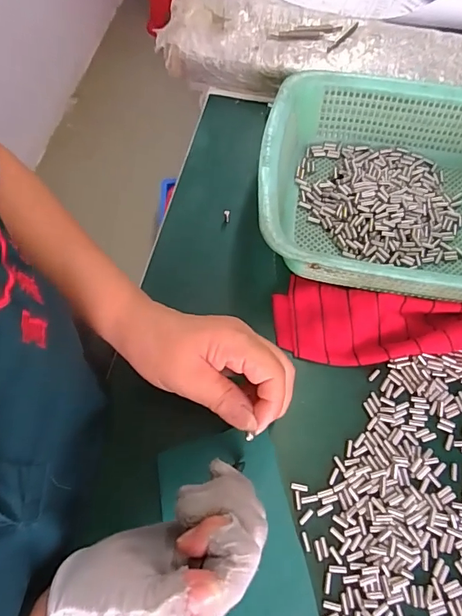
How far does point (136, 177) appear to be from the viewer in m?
1.50

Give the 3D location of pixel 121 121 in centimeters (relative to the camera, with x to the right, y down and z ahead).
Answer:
(-33.9, -60.1, 146.1)

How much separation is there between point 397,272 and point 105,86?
4.665ft

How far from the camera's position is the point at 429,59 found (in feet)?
1.56

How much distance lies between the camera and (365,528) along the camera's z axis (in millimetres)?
333

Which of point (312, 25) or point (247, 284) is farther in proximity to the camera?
point (312, 25)

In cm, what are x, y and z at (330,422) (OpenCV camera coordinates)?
(8.4, 9.4, 36.5)

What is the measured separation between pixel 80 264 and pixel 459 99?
380 mm

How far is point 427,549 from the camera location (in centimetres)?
32.6

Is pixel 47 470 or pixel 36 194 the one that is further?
pixel 36 194

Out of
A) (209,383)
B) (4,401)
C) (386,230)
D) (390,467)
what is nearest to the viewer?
(4,401)

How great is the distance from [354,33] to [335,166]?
17.0cm

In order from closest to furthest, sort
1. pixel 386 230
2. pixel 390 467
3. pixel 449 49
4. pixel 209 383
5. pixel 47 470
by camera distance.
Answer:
pixel 47 470 → pixel 209 383 → pixel 390 467 → pixel 386 230 → pixel 449 49

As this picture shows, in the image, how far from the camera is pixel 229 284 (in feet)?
1.44

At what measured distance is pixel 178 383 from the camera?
0.31 meters

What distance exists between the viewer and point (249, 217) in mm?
433

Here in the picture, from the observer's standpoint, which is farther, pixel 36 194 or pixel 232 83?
pixel 232 83

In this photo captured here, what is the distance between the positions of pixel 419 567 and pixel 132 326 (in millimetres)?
273

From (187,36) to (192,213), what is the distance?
20.0cm

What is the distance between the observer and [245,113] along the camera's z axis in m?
0.48

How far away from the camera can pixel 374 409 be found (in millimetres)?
367

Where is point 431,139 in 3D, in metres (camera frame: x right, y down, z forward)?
(0.213, -0.178, 0.449)

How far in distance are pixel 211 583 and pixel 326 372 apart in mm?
208
